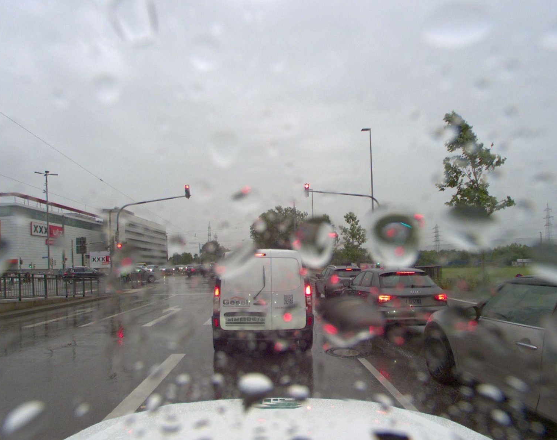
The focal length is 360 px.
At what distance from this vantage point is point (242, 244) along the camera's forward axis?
5911mm

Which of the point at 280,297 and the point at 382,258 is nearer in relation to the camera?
the point at 280,297

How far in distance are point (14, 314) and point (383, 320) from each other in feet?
35.9

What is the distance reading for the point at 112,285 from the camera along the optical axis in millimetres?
19174

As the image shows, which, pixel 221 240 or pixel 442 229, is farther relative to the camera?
pixel 442 229

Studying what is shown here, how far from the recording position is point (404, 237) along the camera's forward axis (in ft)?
75.5

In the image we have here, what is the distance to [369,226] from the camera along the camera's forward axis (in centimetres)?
2333

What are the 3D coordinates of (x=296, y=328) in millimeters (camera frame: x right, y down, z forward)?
(296, 1746, 5675)

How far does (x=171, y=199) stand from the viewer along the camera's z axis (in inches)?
917

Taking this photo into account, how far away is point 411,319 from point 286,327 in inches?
116

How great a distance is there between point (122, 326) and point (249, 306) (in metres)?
19.6

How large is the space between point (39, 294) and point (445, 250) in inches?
840

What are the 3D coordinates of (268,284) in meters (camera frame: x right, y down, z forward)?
(-0.17, 1.06, 5.80)

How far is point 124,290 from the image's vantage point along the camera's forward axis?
2179cm

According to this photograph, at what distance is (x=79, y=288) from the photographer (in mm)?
15463

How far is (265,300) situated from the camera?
5.75 metres

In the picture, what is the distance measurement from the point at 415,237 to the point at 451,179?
6.24 metres

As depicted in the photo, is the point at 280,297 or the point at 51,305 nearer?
the point at 280,297

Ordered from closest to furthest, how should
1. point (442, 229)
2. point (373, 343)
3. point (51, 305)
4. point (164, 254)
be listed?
1. point (164, 254)
2. point (373, 343)
3. point (51, 305)
4. point (442, 229)

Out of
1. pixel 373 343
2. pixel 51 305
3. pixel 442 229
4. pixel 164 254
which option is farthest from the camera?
pixel 442 229

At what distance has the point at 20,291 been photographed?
1166 cm

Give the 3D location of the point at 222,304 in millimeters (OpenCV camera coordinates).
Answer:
(-926, 1376, 5750)

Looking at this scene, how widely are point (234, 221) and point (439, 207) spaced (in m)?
19.7
